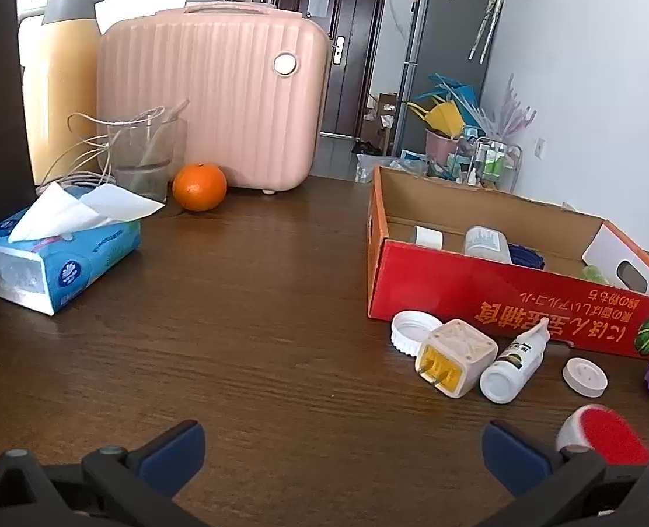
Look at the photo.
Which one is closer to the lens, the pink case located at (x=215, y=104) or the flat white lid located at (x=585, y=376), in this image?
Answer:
The flat white lid.
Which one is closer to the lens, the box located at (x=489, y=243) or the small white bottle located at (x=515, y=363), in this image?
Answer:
The small white bottle.
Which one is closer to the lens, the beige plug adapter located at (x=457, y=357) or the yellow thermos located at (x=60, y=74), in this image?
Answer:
The beige plug adapter.
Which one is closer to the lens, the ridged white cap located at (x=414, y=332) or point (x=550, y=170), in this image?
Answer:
The ridged white cap located at (x=414, y=332).
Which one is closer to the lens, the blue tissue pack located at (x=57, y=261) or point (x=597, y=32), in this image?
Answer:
The blue tissue pack located at (x=57, y=261).
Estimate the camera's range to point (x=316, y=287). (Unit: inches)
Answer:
15.0in.
